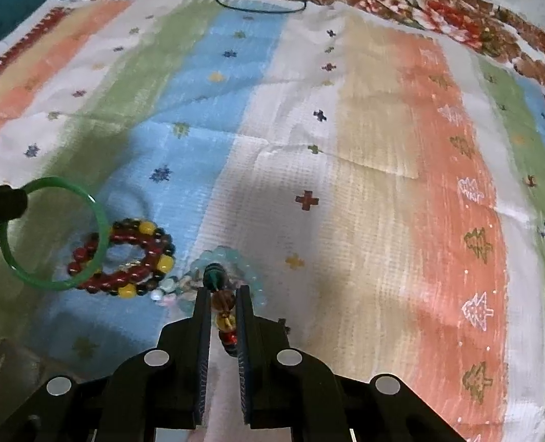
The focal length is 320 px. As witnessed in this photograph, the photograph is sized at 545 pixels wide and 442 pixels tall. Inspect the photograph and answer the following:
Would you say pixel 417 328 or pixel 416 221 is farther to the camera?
pixel 416 221

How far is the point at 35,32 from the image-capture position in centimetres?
47.6

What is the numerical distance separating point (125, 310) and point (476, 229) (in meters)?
0.343

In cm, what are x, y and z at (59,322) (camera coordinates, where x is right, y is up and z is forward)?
(-17.2, -8.6, 20.7)

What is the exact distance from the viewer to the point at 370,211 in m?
0.280

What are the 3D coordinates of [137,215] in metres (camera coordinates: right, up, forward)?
(-0.121, 0.005, 0.266)

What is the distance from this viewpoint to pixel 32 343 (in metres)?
0.191

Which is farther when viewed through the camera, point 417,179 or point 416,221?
point 417,179

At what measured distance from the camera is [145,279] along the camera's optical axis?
0.777 feet

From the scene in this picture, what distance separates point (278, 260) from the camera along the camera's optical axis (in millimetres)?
252

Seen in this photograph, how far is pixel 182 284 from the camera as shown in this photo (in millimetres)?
236

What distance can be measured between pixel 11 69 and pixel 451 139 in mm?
749

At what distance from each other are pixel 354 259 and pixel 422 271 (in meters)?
0.067

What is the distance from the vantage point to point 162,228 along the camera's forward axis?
26.2cm

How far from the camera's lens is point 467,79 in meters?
0.438

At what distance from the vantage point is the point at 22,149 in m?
0.294

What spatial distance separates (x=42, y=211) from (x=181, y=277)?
0.168 m

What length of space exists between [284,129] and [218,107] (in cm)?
8.2

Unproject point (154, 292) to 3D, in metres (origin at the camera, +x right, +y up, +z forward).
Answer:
(-0.091, -0.056, 0.230)

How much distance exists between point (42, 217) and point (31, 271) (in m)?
0.060

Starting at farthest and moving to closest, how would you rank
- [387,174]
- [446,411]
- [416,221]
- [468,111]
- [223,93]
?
[468,111]
[223,93]
[387,174]
[416,221]
[446,411]

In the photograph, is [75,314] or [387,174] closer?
[75,314]

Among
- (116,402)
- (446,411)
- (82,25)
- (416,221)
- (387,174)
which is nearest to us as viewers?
(116,402)
